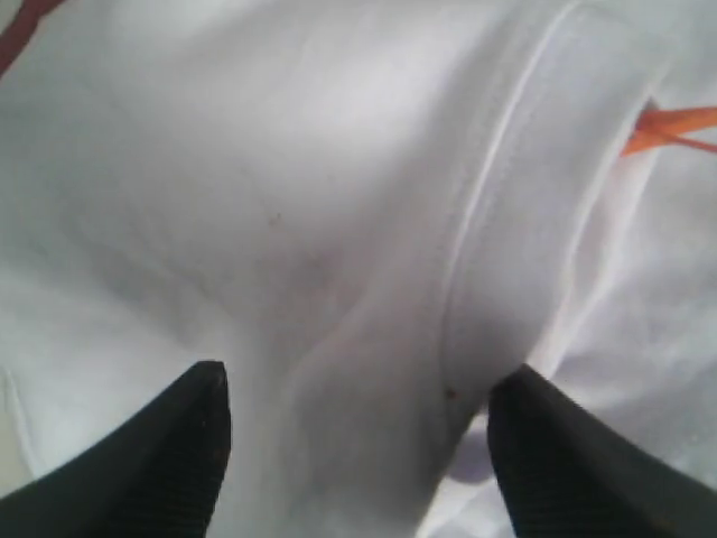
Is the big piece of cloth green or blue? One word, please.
White
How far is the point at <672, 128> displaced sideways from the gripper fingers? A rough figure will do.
Right by 7 cm
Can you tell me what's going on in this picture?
Two dark gripper fingers are close to a rumpled piece of pale fabric, with a bit of something orange poking out near the right edge.
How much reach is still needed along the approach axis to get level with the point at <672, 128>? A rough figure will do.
~2 cm
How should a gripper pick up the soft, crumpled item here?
Gently pinch a raised fold.
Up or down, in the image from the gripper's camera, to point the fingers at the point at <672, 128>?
Up
